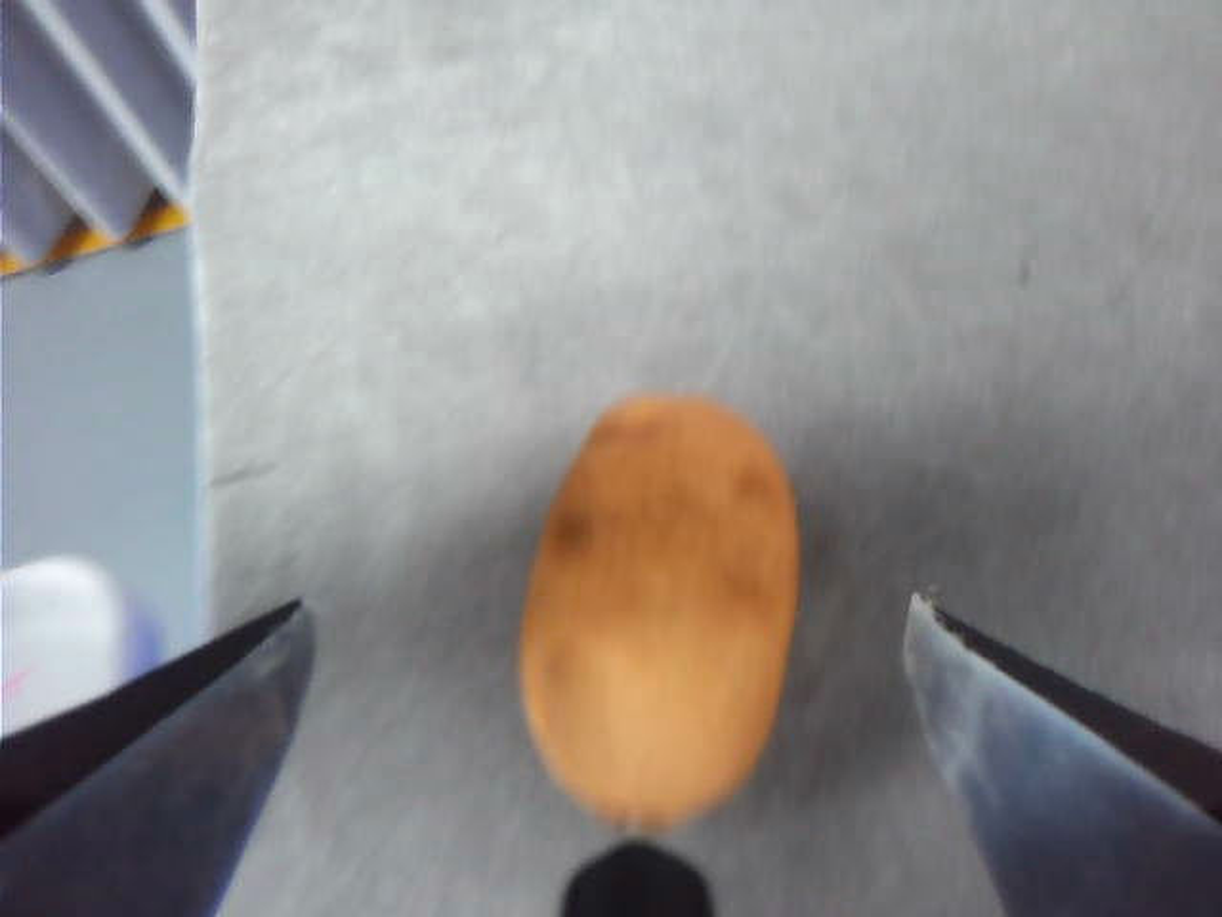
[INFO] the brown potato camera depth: 16.6cm.
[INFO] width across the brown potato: 5.5cm.
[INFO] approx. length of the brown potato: 8.9cm.
